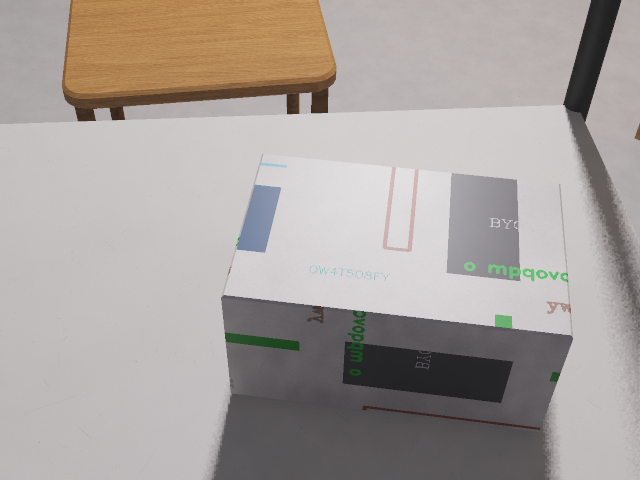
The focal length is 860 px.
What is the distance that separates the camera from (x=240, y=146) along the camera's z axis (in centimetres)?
44.5

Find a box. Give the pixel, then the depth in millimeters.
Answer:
(399, 292), 299 millimeters

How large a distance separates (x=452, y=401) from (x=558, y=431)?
0.044 meters

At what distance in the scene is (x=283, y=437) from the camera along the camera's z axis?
326mm

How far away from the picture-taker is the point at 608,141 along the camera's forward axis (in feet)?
6.562

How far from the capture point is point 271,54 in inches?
55.87

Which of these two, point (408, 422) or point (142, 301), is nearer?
point (408, 422)

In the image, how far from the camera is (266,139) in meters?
0.449

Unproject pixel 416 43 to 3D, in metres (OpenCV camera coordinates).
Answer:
(0.255, -0.518, 2.272)

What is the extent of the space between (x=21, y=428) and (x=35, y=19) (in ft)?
7.238

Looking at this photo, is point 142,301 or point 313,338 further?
point 142,301

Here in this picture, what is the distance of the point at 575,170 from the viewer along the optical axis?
1.429 ft

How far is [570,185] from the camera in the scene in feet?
1.403

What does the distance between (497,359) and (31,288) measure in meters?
0.204

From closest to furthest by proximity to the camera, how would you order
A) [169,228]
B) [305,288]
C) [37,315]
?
[305,288]
[37,315]
[169,228]

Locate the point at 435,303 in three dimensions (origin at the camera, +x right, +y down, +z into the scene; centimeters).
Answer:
(4.0, 2.2, 29.6)

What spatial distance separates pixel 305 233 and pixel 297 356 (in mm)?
45

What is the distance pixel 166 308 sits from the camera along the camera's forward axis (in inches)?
14.54
